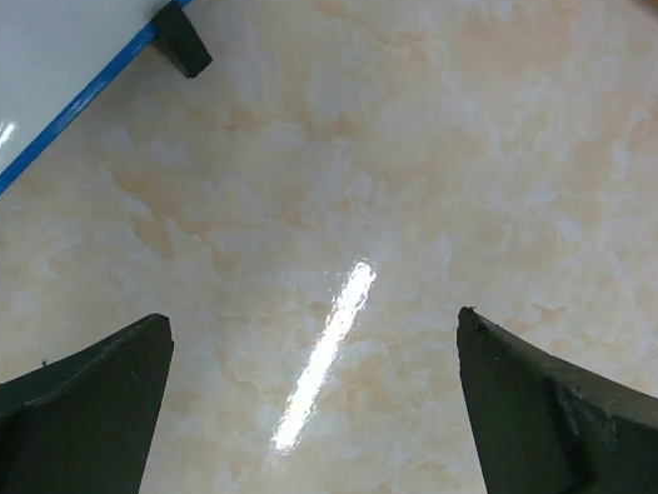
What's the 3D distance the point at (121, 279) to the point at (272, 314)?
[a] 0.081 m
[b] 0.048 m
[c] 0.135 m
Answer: a
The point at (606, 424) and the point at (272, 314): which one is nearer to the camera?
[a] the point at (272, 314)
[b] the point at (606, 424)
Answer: b
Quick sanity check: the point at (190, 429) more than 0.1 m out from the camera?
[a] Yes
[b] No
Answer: a
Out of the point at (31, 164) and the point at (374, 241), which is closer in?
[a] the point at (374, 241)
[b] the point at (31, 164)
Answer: b
